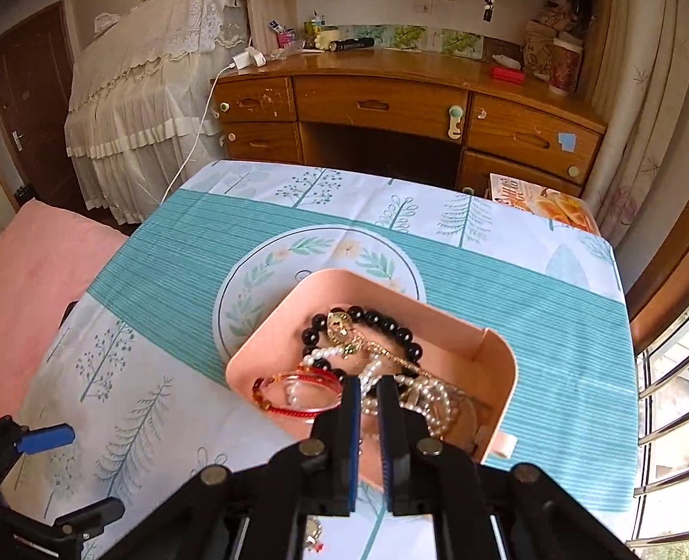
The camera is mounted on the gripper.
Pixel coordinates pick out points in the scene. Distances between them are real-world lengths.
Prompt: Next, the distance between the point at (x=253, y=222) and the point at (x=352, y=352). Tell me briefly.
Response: Around 8.9 inches, point to point.

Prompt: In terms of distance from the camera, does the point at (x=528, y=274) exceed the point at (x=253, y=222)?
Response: no

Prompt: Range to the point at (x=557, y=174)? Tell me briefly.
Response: Around 25.0 inches.

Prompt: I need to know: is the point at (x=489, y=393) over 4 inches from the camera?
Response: yes

